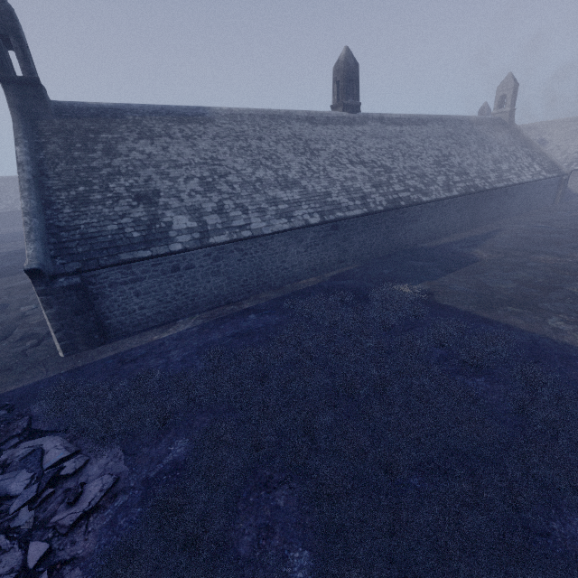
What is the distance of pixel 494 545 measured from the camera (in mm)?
3969

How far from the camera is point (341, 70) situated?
2047 cm

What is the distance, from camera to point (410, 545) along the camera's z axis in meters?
4.00

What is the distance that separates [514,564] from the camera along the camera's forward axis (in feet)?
12.2

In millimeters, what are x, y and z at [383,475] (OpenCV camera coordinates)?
(1669, 3297, 5109)

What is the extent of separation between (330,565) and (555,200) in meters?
40.3

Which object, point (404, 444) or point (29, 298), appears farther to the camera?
point (29, 298)

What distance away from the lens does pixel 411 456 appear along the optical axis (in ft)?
17.6

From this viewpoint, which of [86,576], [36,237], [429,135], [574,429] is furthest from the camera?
[429,135]

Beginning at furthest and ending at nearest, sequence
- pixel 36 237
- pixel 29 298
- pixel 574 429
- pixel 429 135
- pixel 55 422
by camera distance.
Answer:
pixel 429 135, pixel 29 298, pixel 36 237, pixel 55 422, pixel 574 429

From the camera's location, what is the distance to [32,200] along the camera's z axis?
33.5 feet

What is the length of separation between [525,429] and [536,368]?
191 cm

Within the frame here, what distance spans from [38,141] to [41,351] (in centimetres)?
843

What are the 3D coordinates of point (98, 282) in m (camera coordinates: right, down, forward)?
(-6.79, -0.24, 10.32)

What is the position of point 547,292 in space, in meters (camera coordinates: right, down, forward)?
(10.47, 0.13, 11.70)

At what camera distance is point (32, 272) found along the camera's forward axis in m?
8.88

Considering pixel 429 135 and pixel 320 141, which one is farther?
pixel 429 135

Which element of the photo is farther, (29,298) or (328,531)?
(29,298)

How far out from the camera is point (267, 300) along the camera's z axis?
1323 cm

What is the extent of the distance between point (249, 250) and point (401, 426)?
9477 mm

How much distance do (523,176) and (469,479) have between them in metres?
30.4

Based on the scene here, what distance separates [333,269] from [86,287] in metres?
11.4

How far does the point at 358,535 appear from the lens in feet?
13.7
